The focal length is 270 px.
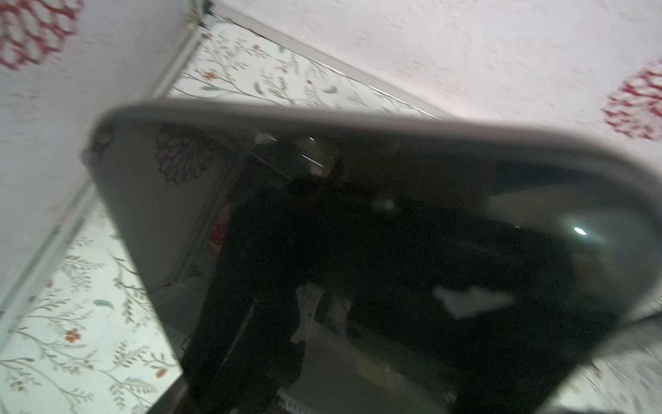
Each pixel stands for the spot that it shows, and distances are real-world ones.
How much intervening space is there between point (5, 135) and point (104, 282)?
0.567 feet

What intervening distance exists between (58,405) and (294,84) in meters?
0.474

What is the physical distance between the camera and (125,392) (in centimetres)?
27.1

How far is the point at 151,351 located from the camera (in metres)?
0.287

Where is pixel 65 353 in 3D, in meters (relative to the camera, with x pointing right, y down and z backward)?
(-0.284, 0.147, -0.268)

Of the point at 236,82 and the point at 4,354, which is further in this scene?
the point at 236,82

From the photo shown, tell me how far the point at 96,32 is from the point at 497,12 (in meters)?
0.521

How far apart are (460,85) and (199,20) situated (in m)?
0.467

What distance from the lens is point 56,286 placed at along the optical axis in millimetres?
283

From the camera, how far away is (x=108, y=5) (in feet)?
1.081

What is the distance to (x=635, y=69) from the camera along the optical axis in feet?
1.274

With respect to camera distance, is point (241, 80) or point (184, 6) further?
point (184, 6)

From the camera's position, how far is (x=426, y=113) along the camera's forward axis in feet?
1.635

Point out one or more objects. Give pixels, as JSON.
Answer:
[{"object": "dark phone", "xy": [373, 247]}]

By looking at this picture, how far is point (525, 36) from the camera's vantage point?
1.283ft

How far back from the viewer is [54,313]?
0.905ft

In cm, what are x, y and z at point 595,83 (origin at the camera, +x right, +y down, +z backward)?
(38.8, -16.9, -41.5)

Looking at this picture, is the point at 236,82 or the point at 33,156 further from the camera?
the point at 236,82
